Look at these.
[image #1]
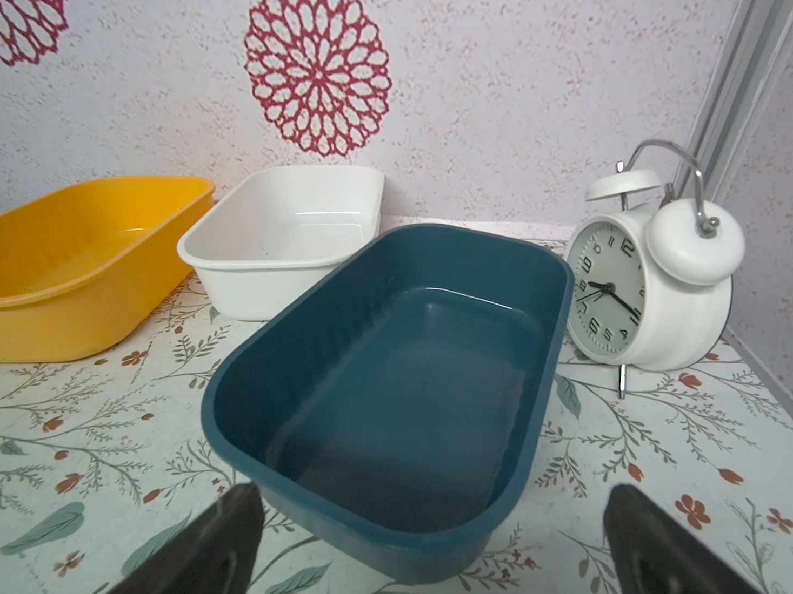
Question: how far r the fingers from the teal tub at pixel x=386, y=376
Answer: My estimate: 0.187m.

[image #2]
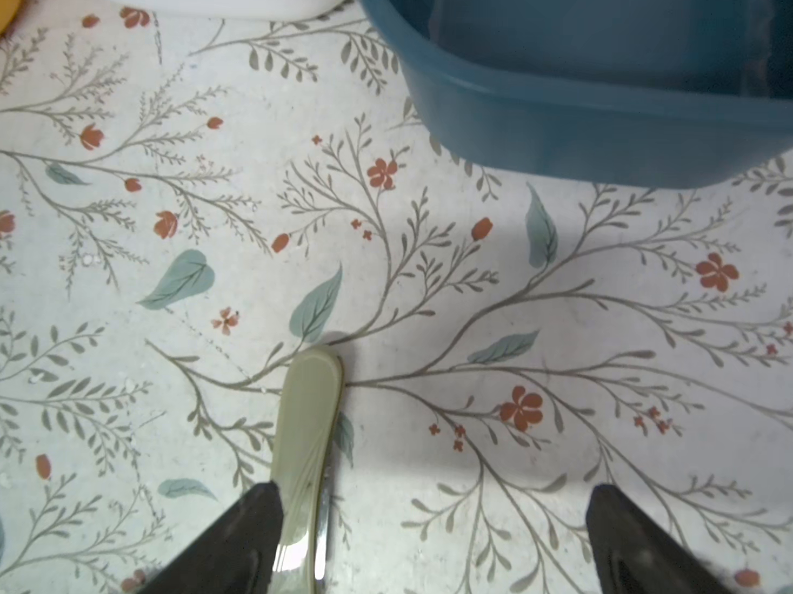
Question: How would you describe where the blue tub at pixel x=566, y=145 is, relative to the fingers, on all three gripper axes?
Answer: Shift 0.042m to the right, 0.077m up and 0.065m forward.

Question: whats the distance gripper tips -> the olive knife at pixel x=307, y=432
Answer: The olive knife at pixel x=307, y=432 is 0.072m away.

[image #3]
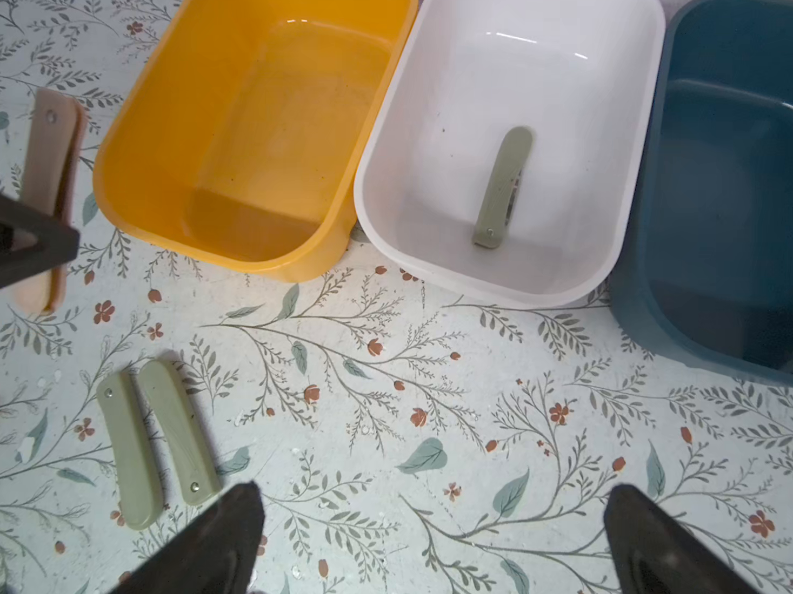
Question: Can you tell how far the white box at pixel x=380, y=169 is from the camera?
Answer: Looks like 0.247m.

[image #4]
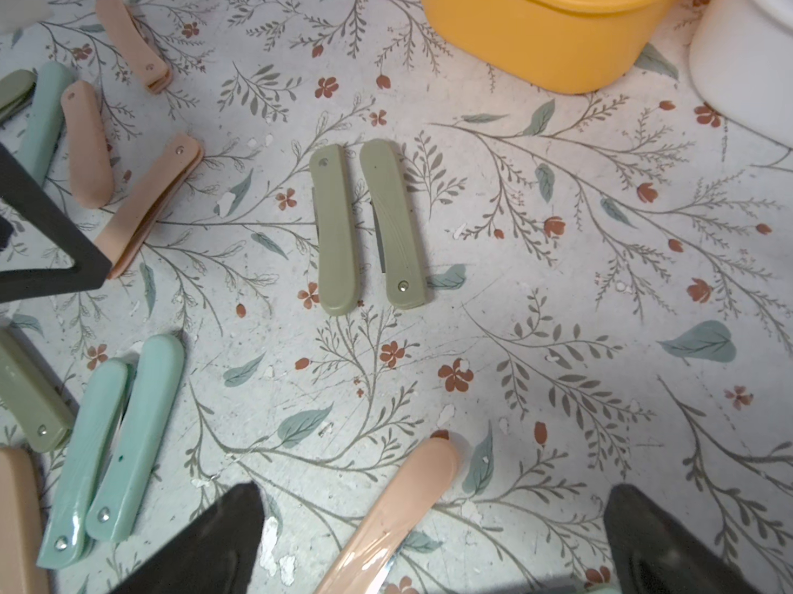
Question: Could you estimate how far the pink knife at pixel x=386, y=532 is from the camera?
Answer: I'd estimate 0.169m.

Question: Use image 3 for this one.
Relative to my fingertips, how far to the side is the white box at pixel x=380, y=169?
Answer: 0.038m to the left to line up with the white box at pixel x=380, y=169.

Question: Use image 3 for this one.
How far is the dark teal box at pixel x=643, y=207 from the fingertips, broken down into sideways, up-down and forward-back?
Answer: 0.122m to the right, 0.038m up and 0.153m forward to reach the dark teal box at pixel x=643, y=207.

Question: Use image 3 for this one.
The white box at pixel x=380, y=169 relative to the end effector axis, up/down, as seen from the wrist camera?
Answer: Go 0.052m up.

